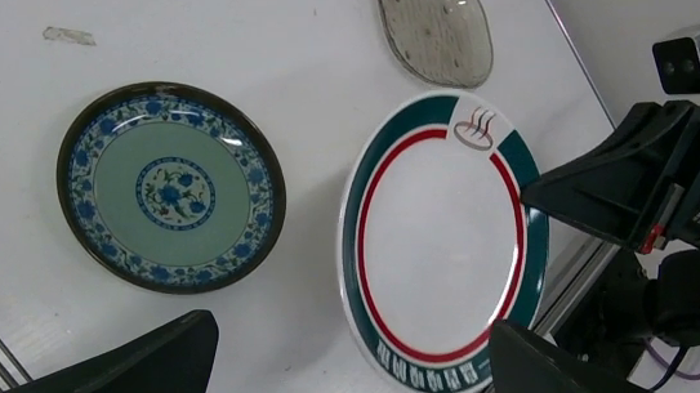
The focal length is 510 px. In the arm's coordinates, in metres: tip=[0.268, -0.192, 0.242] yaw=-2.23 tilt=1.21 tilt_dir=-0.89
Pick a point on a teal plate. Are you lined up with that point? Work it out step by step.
Teal plate: at (170, 187)
Spot straight below the gripper: (182, 368)
Offset right in the picture ≈ -0.022 m
Offset up in the picture ≈ 0.123 m
Picture right, in the arm's axes = (cos(yaw), sin(yaw)) = (cos(-2.23), sin(-2.23)) = (-0.612, -0.790)
Picture up, in the arm's axes = (-sin(yaw), cos(yaw)) = (0.790, -0.612)
Move = offset right × picture right + offset up × picture up = -0.022 × (-0.612, -0.790) + 0.123 × (0.790, -0.612) = (0.111, -0.058) m
Goal = tip + move = (0.268, -0.192) + (0.111, -0.058) = (0.379, -0.250) m
Distance to move = √(0.111² + (-0.058)²) = 0.125 m
Lined up (within 0.02 m)? 0.125 ≥ 0.02, so no
